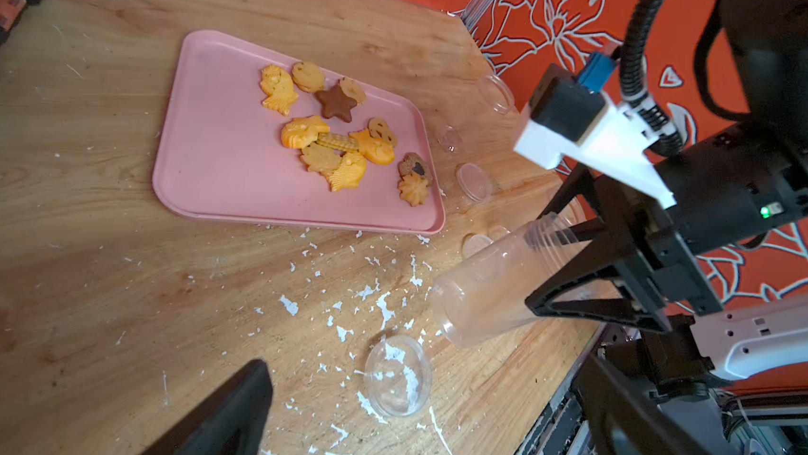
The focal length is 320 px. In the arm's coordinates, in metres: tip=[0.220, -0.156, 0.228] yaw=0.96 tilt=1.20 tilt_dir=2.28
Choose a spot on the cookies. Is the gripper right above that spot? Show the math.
Cookies: pixel (326, 135)
Spot straight below the gripper: (267, 425)
Gap right in the image ≈ -0.012 m (as if seen from straight overhead; perspective puts the point's pixel right of the landing spot)
Gap up in the image ≈ 0.263 m
Image right, in the arm's axes = (cos(yaw), sin(yaw)) = (cos(0.96), sin(0.96)) = (0.574, 0.819)
Image up, in the arm's axes = (-sin(yaw), cos(yaw)) = (-0.819, 0.574)
Move = gap right · image right + gap up · image up = -0.012 · (0.574, 0.819) + 0.263 · (-0.819, 0.574) = (-0.222, 0.141) m
Target = tip + move = (0.220, -0.156) + (-0.222, 0.141) = (-0.002, -0.015) m
Length of the move = √((-0.222)² + 0.141²) = 0.263 m
Lined up (within 0.02 m)? 0.263 ≥ 0.02, so no
